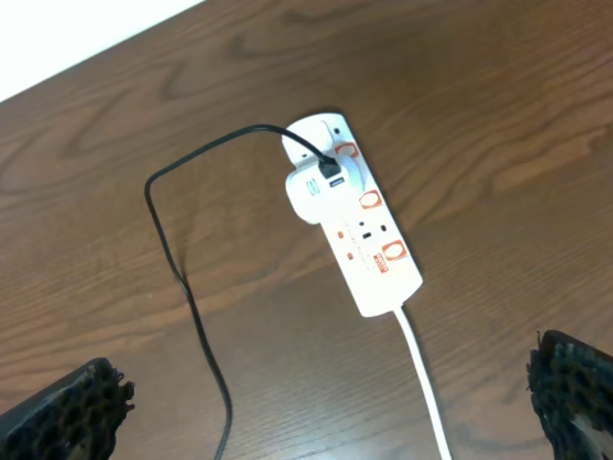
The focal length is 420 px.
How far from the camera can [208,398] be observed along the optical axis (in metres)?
0.418

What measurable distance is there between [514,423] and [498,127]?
0.924 feet

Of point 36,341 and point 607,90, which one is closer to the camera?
point 607,90

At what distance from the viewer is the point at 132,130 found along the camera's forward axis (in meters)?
0.483

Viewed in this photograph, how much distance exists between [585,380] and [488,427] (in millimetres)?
352

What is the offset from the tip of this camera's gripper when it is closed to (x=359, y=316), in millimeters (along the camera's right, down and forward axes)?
(51, 50, 311)

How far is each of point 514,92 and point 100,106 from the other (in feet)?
1.526

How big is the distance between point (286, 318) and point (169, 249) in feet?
0.488

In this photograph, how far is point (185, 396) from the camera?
0.422 m

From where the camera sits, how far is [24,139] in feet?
1.659

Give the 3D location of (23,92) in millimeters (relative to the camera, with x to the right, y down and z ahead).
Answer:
(-354, -172, 518)

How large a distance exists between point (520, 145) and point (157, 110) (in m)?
0.396

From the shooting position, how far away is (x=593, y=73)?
1.334ft

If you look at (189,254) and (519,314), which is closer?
(519,314)

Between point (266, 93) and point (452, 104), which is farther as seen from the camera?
point (266, 93)

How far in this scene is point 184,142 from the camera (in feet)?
1.538

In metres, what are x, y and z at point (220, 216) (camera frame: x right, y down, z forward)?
(-0.092, -0.014, 0.447)

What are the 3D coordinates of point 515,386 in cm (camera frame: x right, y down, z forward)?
(19.0, 14.3, 37.4)

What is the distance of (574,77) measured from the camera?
16.11 inches

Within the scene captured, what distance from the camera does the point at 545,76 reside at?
41.4cm

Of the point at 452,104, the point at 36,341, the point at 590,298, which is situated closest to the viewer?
the point at 590,298

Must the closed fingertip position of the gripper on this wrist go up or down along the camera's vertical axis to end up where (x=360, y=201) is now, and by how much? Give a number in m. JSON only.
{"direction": "up", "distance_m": 0.062}

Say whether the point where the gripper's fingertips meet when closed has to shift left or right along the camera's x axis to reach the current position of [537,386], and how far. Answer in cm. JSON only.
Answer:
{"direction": "right", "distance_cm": 5.1}

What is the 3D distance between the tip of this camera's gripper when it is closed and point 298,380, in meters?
0.331

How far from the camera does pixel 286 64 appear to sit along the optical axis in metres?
0.464

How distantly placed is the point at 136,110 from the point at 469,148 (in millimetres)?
376

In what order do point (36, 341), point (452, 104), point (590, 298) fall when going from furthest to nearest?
point (36, 341)
point (452, 104)
point (590, 298)
